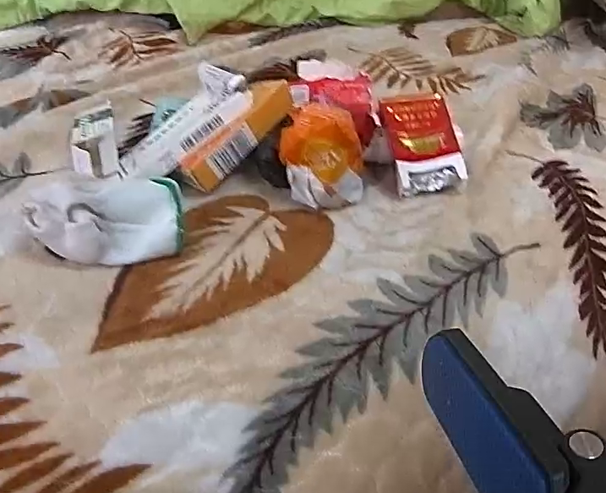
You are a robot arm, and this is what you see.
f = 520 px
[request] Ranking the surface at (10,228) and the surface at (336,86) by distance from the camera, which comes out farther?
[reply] the surface at (336,86)
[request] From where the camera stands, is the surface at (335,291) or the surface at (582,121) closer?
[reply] the surface at (335,291)
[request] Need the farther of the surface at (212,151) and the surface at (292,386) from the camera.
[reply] the surface at (212,151)
